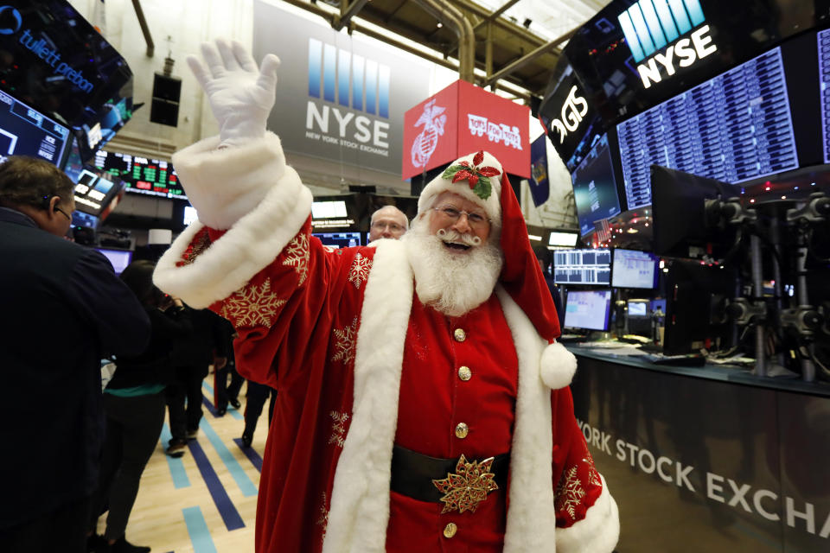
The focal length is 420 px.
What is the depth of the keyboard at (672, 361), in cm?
224.4
